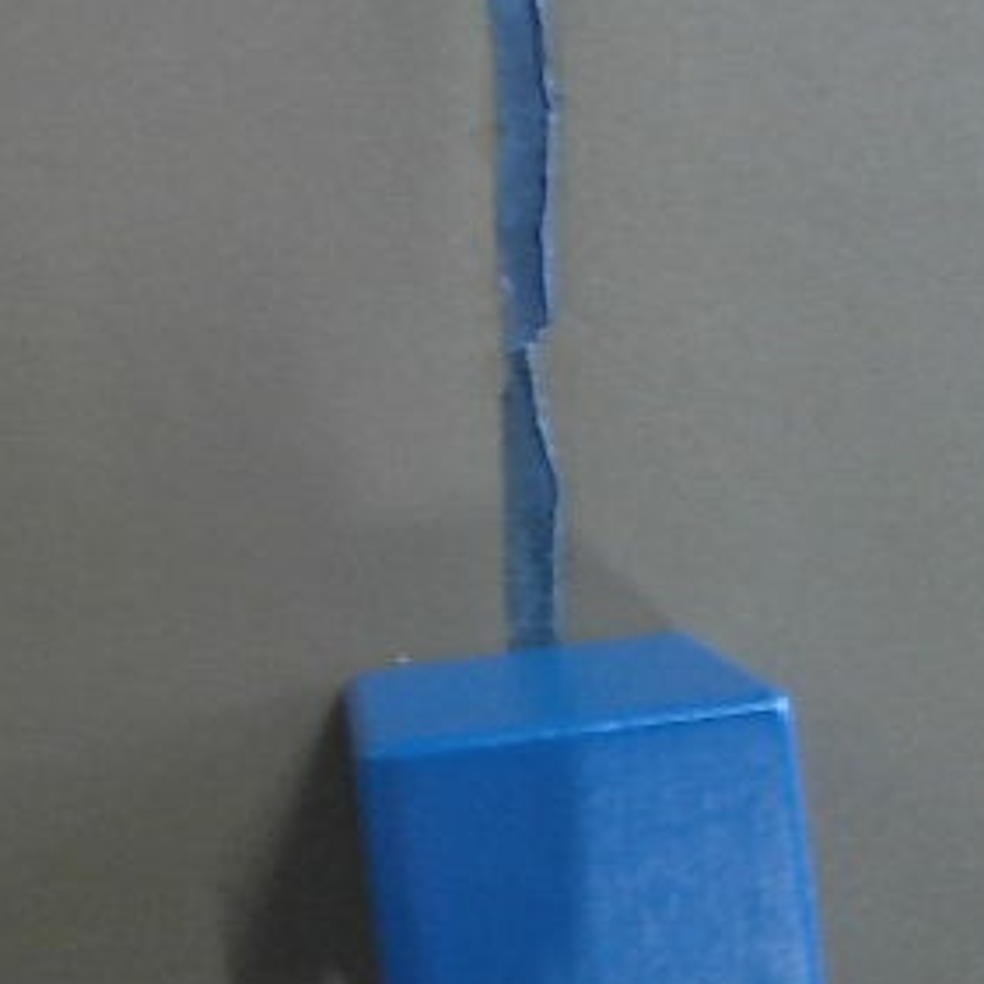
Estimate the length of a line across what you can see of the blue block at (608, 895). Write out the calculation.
Physical span ≈ 4.9 cm
Opposite edges: (381, 923), (809, 871)
Span in the image = √((809 − 381)² + (923 − 871)²) = 431 px
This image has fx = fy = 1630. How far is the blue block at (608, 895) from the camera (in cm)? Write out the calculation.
Depth = focal length × physical span / span in the image = 1630 × 4.9 / 431 = 18.5 cm
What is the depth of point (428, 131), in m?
0.233
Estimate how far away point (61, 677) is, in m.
0.233
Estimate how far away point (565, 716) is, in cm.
18.9
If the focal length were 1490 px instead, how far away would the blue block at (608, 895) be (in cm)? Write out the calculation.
Depth = focal length × physical span / span in the image = 1490 × 4.9 / 431 = 16.9 cm
